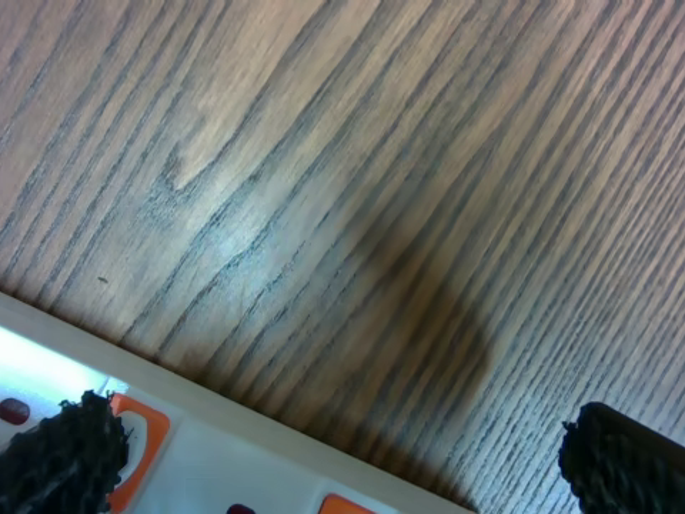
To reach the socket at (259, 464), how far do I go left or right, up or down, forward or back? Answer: 0.021 metres to the left; 0.015 metres down; 0.003 metres forward
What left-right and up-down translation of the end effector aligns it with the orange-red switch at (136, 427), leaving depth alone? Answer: 0.048 metres to the left; 0.006 metres down
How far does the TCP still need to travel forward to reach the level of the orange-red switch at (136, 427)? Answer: approximately 0.005 metres
